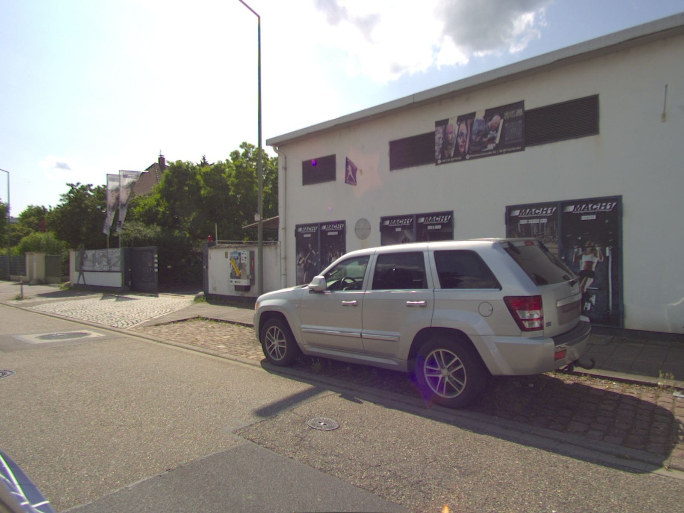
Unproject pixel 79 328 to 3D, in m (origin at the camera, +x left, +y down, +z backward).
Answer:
(6.46, 1.74, -10.54)

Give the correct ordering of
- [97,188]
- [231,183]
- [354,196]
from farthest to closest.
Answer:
[97,188] > [231,183] > [354,196]

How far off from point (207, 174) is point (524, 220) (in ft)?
63.2

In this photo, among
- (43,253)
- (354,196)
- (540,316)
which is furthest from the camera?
(43,253)

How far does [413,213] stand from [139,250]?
47.6 feet

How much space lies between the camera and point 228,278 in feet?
45.5

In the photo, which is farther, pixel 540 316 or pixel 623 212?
pixel 623 212

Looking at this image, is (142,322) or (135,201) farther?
(135,201)

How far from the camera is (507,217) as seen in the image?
7.89m

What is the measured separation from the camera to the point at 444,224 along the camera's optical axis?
868 cm

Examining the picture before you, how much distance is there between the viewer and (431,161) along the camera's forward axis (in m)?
8.93

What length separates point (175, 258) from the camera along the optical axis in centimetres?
2101

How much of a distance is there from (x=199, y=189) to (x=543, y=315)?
71.8 ft

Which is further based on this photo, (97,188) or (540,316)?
(97,188)

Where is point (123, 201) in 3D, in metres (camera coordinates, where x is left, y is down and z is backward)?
(10.34, -2.55, -20.21)

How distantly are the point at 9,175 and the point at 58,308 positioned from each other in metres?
25.1

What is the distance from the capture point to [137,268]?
1937 centimetres

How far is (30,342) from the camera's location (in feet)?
27.2

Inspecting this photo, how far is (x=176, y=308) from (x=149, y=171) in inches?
1371

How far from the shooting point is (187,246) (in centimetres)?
2146

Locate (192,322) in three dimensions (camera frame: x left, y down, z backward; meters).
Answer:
(3.80, 1.63, -10.85)

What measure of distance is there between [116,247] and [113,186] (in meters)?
3.36

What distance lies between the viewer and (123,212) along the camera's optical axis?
24048mm
